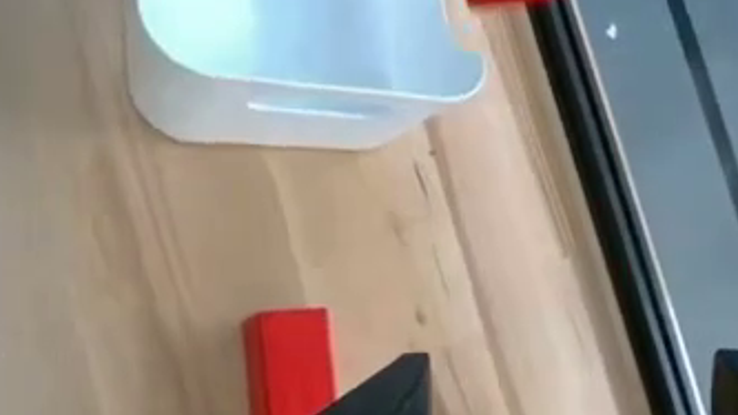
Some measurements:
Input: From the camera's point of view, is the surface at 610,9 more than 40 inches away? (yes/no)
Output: Yes
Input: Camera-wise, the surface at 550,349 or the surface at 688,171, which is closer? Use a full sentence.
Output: Of the surface at 550,349 and the surface at 688,171, the lower depth value goes to the surface at 550,349.
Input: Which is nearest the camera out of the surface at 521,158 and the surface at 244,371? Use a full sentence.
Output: The nearer to the camera, of the surface at 521,158 and the surface at 244,371, is the surface at 244,371.
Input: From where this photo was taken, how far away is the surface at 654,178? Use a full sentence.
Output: Measured from the camera, the surface at 654,178 is 67.8 inches away.
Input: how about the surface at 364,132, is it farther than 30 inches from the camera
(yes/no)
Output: No
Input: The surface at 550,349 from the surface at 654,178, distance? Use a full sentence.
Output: In the real scene, the surface at 550,349 and the surface at 654,178 are separated by 58.2 inches, point to point.
